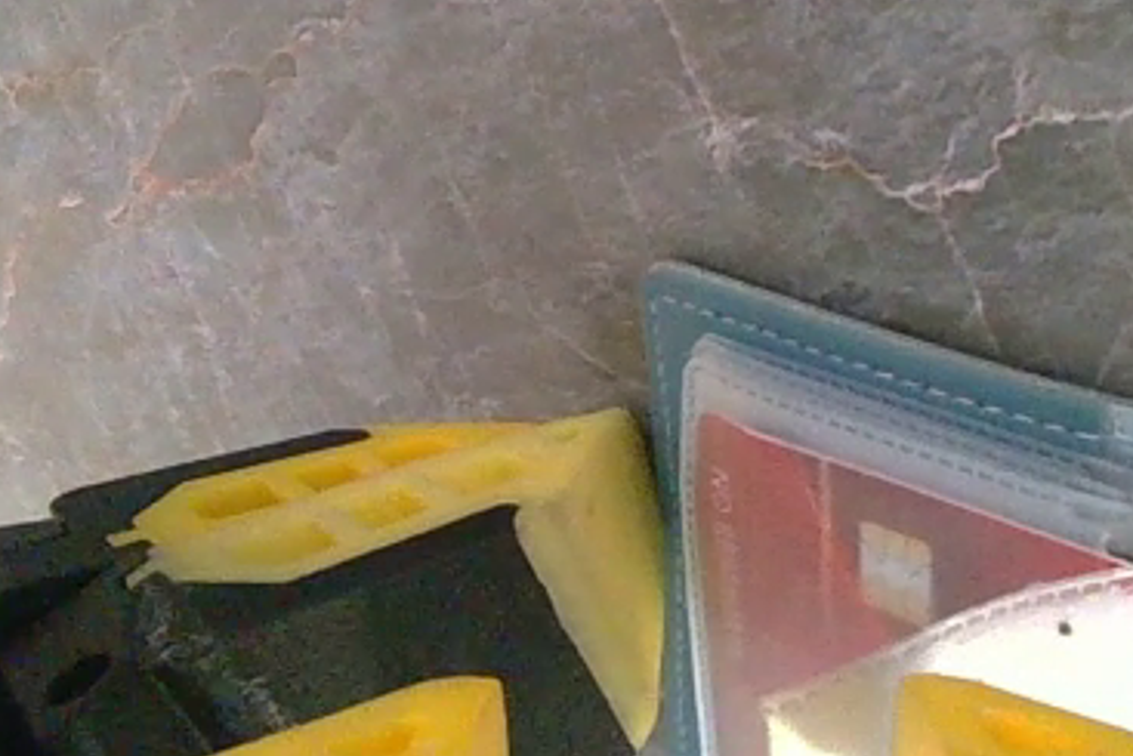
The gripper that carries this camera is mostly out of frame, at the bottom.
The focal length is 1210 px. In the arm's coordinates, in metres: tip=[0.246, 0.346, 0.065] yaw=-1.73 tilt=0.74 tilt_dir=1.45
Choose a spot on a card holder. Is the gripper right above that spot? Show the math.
Card holder: pixel (930, 356)
Spot straight below the gripper: (959, 503)
Offset right in the picture ≈ -0.008 m
Offset up in the picture ≈ 0.010 m
Picture right, in the arm's axes = (cos(yaw), sin(yaw)) = (cos(-1.73), sin(-1.73)) = (-0.159, -0.987)
Picture up, in the arm's axes = (-sin(yaw), cos(yaw)) = (0.987, -0.159)
Move = offset right · picture right + offset up · picture up = -0.008 · (-0.159, -0.987) + 0.010 · (0.987, -0.159) = (0.011, 0.006) m
Goal = tip + move = (0.246, 0.346) + (0.011, 0.006) = (0.257, 0.352) m
Length of the move = √(0.011² + 0.006²) = 0.013 m
Lined up (within 0.02 m)? 0.013 < 0.02, so yes
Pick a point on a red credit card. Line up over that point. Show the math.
Red credit card: pixel (899, 550)
Spot straight below the gripper: (959, 503)
Offset right in the picture ≈ -0.005 m
Offset up in the picture ≈ -0.009 m
Picture right, in the arm's axes = (cos(yaw), sin(yaw)) = (cos(-1.73), sin(-1.73)) = (-0.159, -0.987)
Picture up, in the arm's axes = (-sin(yaw), cos(yaw)) = (0.987, -0.159)
Move = offset right · picture right + offset up · picture up = -0.005 · (-0.159, -0.987) + (-0.009) · (0.987, -0.159) = (-0.008, 0.006) m
Goal = tip + move = (0.246, 0.346) + (-0.008, 0.006) = (0.238, 0.352) m
Length of the move = √((-0.008)² + 0.006²) = 0.010 m
Already lined up (within 0.02 m)? 0.010 < 0.02, so yes
